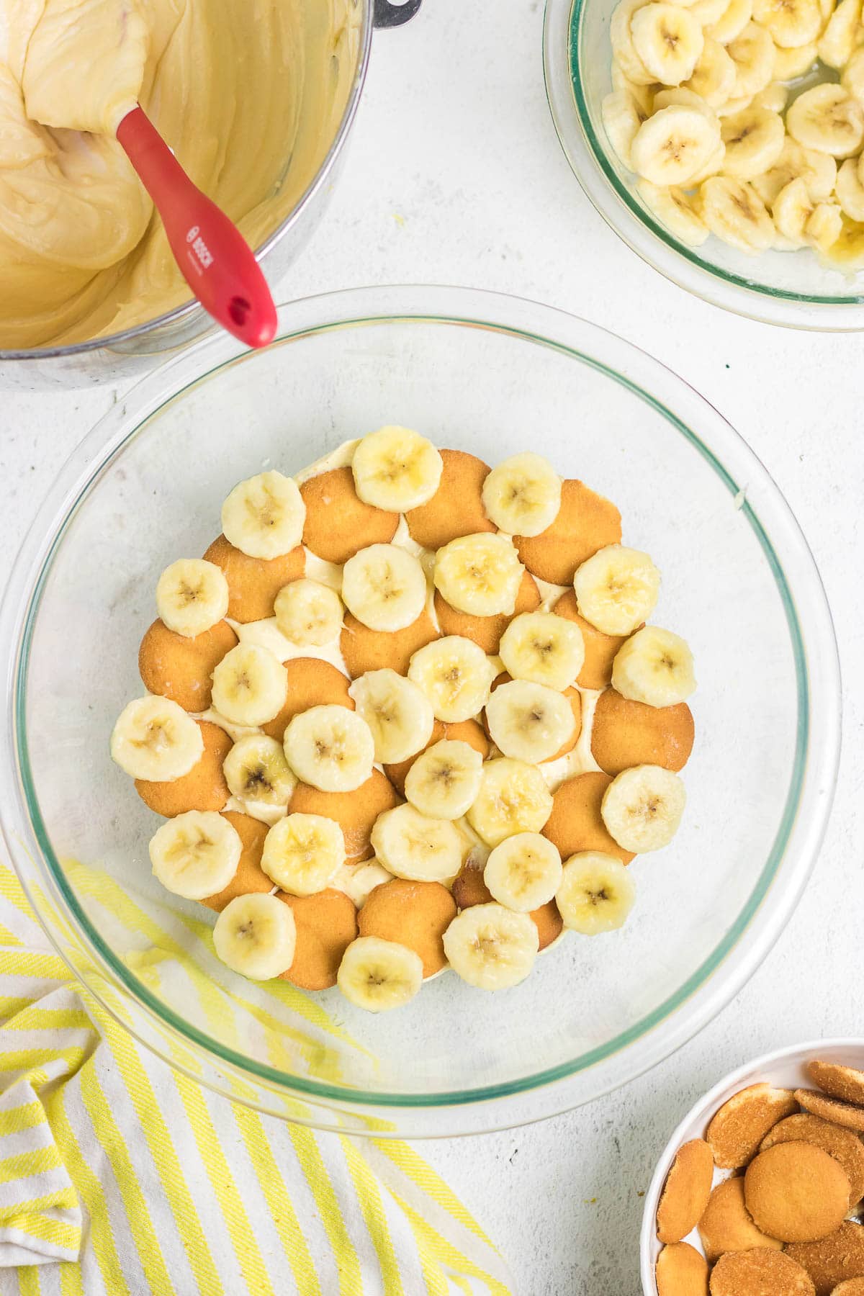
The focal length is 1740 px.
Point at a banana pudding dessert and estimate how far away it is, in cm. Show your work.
Location: (407, 722)
Opposite edges: (184, 898), (619, 536)
Size in the image = sqrt((619 - 184)**2 + (898 - 536)**2) = 566 px
True size ~ 22.7 cm
Depth = focal length * true size / size in the image = 1740 * 22.7 / 566 = 69.8 cm
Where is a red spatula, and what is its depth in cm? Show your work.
Location: (202, 239)
Opposite edges: (127, 114), (267, 343)
Size in the image = sqrt((267 - 127)**2 + (343 - 114)**2) = 268 px
True size ~ 9.0 cm
Depth = focal length * true size / size in the image = 1740 * 9.0 / 268 = 58.4 cm
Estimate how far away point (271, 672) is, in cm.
68.4
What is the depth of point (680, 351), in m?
0.75
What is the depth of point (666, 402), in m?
0.72
